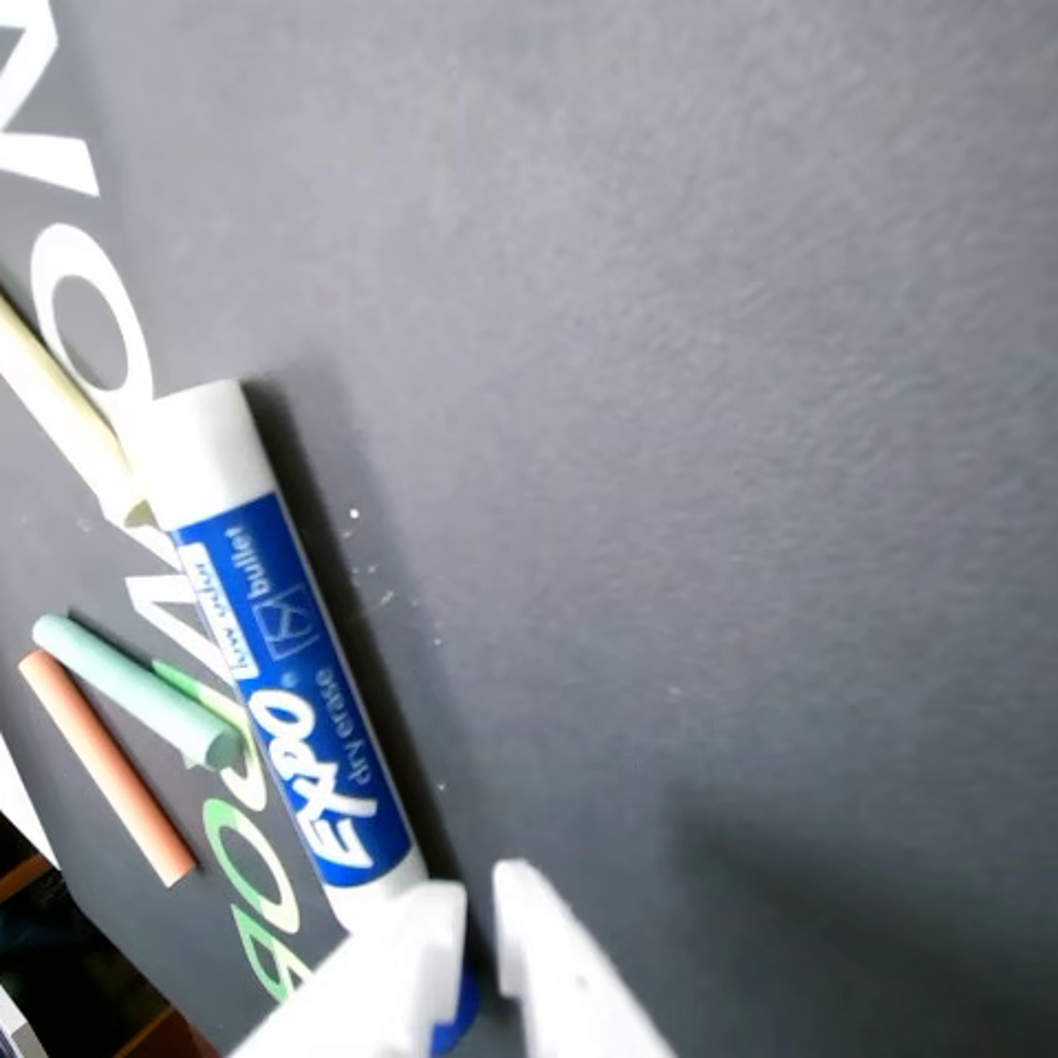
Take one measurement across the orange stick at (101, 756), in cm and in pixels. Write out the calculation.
Physical size ≈ 8.0 cm
Edge pixels: (31, 653), (183, 877)
Size in pixels = sqrt((183 - 31)^2 + (877 - 653)^2) = 271 px
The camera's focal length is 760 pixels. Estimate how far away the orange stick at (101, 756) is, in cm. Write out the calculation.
Distance = focal length * physical size / size in pixels = 760 * 8.0 / 271 = 22.4 cm
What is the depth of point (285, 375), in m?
0.110
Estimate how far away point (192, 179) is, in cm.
10.6
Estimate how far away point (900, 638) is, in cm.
6.8
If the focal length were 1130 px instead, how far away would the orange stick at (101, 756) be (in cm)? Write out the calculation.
Distance = focal length * physical size / size in pixels = 1130 * 8.0 / 271 = 33.4 cm
